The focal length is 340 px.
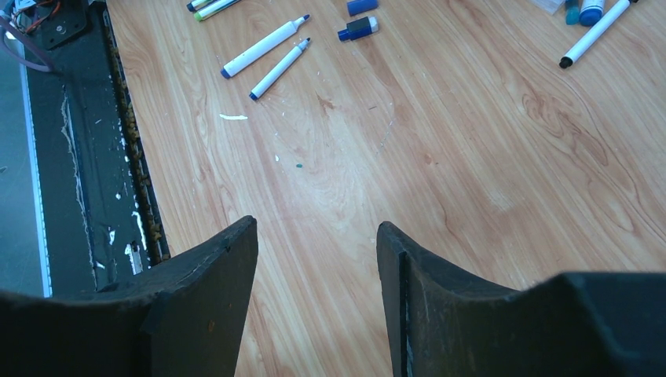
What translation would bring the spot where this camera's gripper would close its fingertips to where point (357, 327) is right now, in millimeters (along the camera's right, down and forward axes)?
(29, 97, 124)

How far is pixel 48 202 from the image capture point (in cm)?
38.3

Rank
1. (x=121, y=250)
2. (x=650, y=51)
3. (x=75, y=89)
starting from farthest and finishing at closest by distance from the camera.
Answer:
1. (x=75, y=89)
2. (x=121, y=250)
3. (x=650, y=51)

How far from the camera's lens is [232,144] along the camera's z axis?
0.35 m

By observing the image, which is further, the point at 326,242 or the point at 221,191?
the point at 221,191

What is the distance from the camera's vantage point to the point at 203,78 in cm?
37.6

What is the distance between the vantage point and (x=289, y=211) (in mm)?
313

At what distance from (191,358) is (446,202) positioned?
242mm

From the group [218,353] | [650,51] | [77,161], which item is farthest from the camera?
[77,161]

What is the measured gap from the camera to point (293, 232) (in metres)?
0.31

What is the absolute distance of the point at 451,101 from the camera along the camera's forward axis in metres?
0.30

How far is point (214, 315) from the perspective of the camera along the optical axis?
95 millimetres

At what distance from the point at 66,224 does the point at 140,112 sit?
0.15m

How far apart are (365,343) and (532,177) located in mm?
190

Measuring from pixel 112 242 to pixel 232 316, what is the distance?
310 mm

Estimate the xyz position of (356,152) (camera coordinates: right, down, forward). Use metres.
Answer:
(0.024, -0.031, 0.311)

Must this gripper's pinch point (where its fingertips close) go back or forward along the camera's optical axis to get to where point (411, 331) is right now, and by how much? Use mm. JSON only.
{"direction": "back", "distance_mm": 64}

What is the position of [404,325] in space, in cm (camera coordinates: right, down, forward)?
(2.1, 3.9, 9.3)

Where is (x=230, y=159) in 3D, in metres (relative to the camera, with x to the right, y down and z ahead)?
(-0.100, -0.028, 0.342)

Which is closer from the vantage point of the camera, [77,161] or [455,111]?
[455,111]

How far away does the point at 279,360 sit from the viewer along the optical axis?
28.2 cm

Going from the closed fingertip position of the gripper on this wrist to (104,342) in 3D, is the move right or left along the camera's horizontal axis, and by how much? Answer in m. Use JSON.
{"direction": "left", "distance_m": 0.029}

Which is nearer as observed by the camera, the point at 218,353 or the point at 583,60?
the point at 218,353

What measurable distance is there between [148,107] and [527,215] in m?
0.40

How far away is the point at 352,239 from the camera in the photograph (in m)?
0.29

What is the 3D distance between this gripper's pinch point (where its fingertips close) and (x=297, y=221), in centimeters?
16.1

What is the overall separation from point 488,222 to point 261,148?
0.22 m
